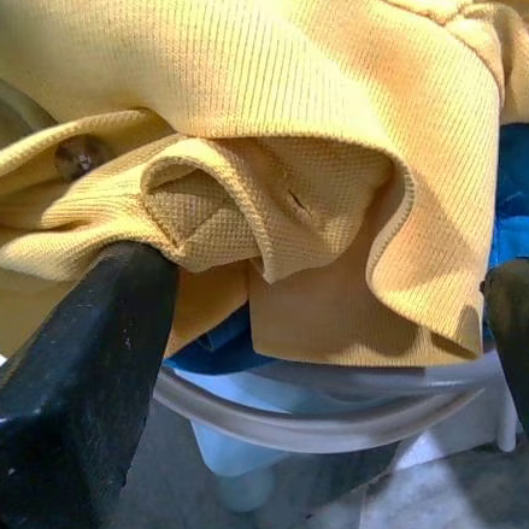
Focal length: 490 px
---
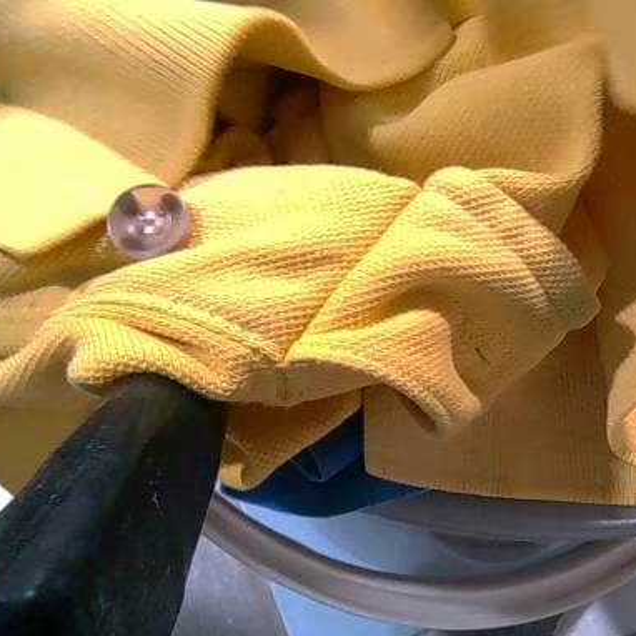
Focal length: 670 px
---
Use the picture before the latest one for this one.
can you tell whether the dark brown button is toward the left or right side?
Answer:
Left
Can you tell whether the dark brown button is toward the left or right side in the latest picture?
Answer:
Left
